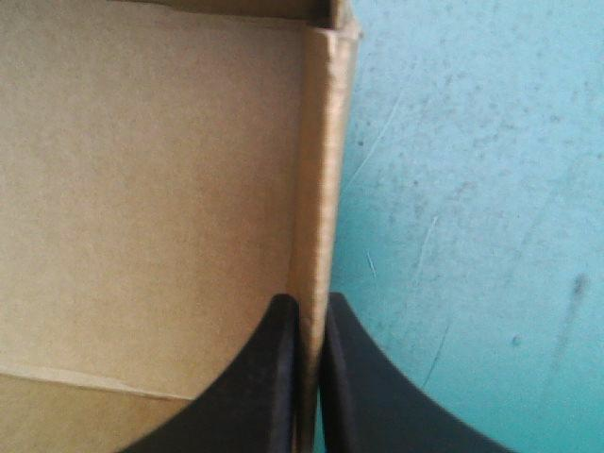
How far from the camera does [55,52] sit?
0.194 meters

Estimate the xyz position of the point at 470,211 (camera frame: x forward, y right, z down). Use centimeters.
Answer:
(21.6, 7.8, 0.3)

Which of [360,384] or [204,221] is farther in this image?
[204,221]

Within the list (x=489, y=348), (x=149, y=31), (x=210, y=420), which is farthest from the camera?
(x=489, y=348)

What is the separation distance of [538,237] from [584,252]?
2.2 centimetres

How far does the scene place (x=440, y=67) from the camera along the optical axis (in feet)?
0.696

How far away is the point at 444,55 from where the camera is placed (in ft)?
0.694

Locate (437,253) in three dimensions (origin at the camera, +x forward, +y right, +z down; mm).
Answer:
(218, 64, 23)

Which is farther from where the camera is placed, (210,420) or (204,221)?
(204,221)

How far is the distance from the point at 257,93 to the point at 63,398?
161mm

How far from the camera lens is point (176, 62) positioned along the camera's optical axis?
189 millimetres

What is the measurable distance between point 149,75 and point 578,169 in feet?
0.628

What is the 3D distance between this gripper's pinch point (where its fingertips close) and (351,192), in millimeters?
105

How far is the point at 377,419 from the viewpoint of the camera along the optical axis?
67mm

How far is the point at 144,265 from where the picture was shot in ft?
0.685

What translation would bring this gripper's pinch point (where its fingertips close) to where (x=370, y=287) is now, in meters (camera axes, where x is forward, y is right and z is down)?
(0.098, 0.032, 0.007)

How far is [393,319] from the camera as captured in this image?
22.1cm

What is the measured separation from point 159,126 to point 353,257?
10.4 centimetres

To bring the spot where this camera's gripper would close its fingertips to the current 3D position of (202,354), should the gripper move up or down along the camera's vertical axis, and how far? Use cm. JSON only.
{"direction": "down", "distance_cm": 3.6}

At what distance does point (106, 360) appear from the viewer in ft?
0.707

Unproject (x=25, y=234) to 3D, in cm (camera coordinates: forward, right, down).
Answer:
(20.9, -12.2, 1.3)

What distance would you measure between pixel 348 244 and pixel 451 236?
1.87 inches

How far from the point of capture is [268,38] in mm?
184

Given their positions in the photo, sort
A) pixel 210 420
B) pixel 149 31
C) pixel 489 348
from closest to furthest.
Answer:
pixel 210 420 → pixel 149 31 → pixel 489 348

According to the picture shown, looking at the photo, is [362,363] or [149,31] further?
[149,31]

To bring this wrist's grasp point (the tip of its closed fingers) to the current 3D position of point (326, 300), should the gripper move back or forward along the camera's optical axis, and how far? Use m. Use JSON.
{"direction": "back", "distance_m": 0.021}
